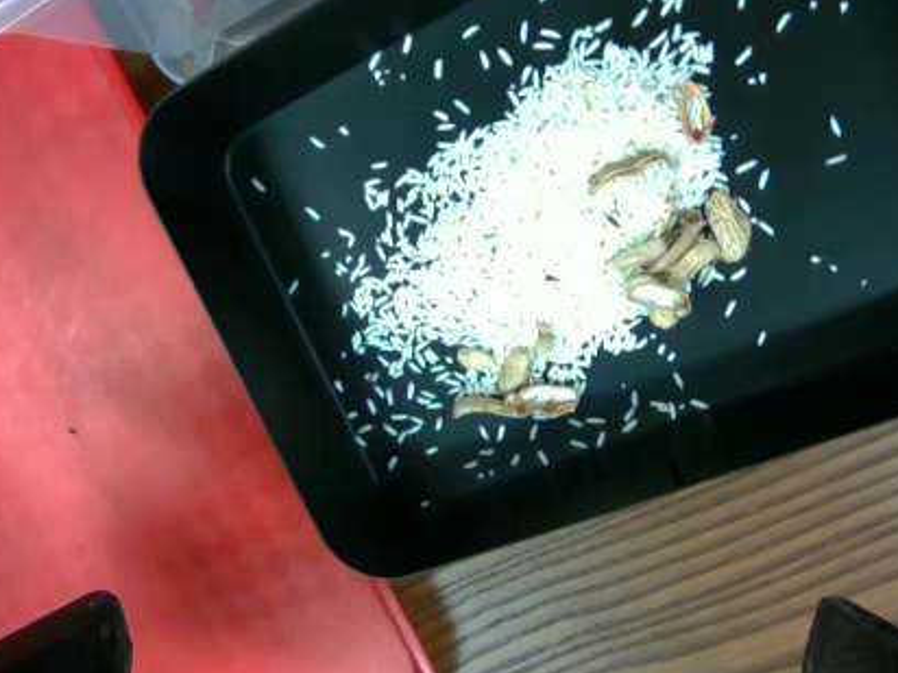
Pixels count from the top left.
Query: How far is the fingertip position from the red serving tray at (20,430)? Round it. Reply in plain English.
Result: The red serving tray sits 31 cm from the gripper's fingertips.
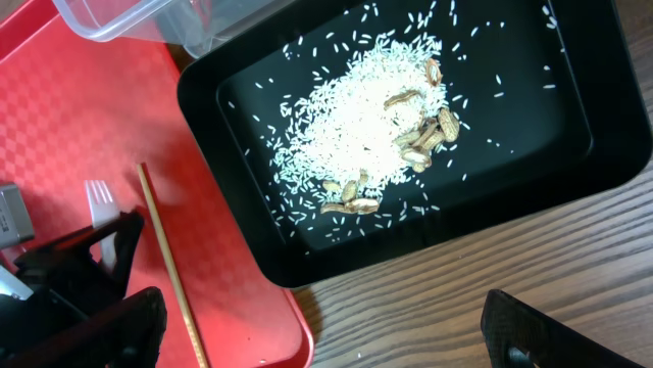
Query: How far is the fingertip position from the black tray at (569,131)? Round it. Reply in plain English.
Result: The black tray at (569,131) sits 23 cm from the gripper's fingertips.
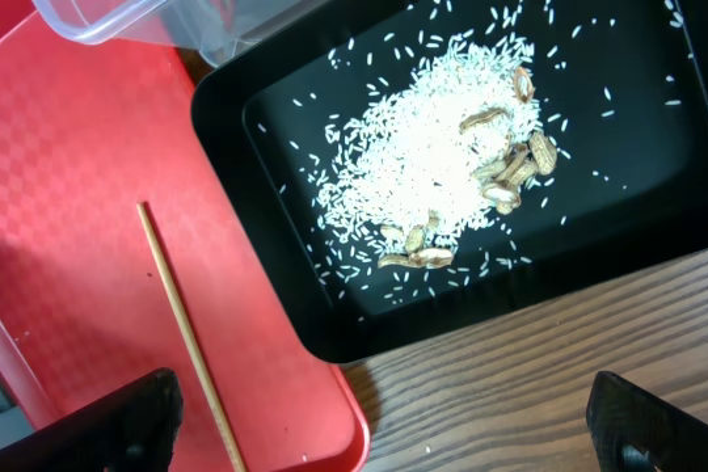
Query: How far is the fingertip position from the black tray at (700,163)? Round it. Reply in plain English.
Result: The black tray at (700,163) sits 23 cm from the gripper's fingertips.
